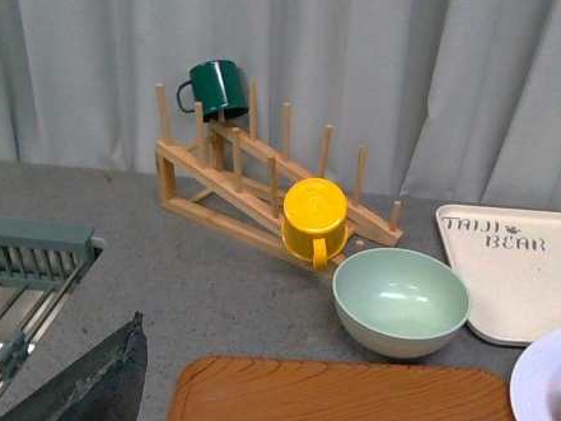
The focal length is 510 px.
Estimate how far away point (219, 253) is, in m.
0.64
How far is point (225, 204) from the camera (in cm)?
73.4
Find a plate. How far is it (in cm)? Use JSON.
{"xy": [543, 406], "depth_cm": 43.2}
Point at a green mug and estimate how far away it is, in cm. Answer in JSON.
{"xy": [215, 87], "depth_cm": 69.1}
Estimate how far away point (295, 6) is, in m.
0.66
